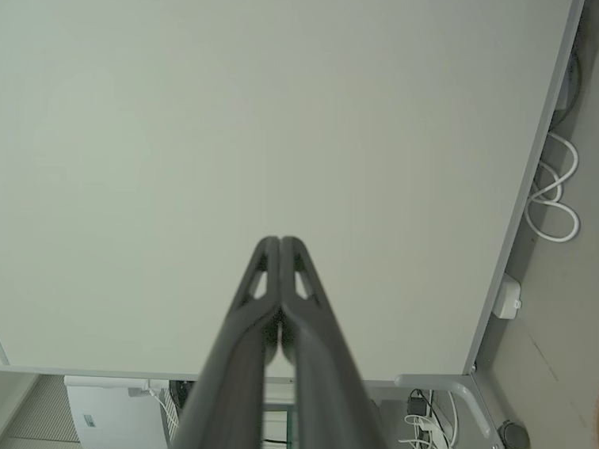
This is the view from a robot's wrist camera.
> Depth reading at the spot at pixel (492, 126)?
690 millimeters
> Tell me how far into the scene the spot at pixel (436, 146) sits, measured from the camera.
704 millimeters
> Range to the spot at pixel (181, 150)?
701 millimeters
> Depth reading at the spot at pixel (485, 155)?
715 millimeters
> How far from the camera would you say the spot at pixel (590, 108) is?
670 millimeters
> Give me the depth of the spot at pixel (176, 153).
702 millimeters
